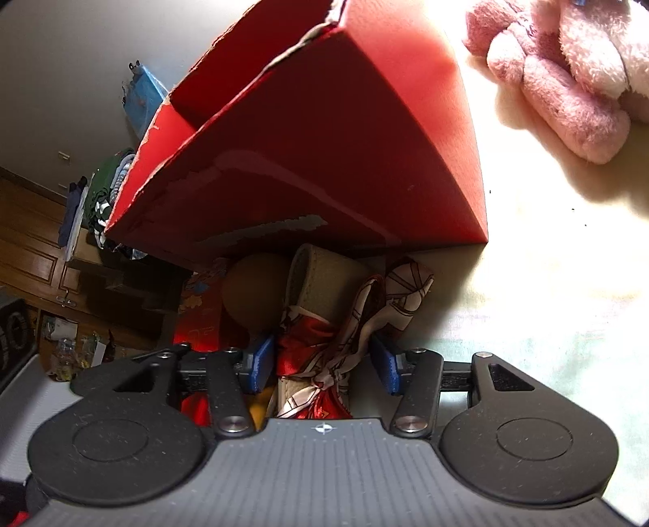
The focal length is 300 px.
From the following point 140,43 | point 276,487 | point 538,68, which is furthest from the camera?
point 140,43

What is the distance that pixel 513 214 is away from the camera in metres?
0.148

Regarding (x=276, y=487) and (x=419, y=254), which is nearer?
(x=276, y=487)

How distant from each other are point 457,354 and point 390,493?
0.125 metres

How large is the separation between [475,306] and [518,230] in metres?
0.050

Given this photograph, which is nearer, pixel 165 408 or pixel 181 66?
pixel 165 408

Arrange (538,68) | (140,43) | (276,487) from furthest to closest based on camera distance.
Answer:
(140,43) > (538,68) > (276,487)

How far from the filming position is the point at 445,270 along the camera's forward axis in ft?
0.547

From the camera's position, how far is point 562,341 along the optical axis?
0.112 meters

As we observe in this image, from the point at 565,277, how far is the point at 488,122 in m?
0.117

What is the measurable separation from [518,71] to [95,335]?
8.554 feet

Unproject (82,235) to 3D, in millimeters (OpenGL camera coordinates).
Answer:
(-942, 107, -893)

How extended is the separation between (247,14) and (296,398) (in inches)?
11.77

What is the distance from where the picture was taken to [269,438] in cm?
5.3

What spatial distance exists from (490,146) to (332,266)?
0.428ft

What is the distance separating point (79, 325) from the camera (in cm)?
183.6

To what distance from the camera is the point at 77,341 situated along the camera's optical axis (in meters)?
1.812

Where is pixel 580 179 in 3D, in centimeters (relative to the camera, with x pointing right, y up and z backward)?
(14.6, 4.8, -12.3)

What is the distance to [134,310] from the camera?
2162 millimetres

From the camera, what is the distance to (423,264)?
6.93 inches

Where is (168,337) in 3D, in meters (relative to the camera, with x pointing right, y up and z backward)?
(-1.230, -0.586, -2.091)

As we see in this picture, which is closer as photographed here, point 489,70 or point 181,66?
point 489,70

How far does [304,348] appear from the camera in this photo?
0.141m
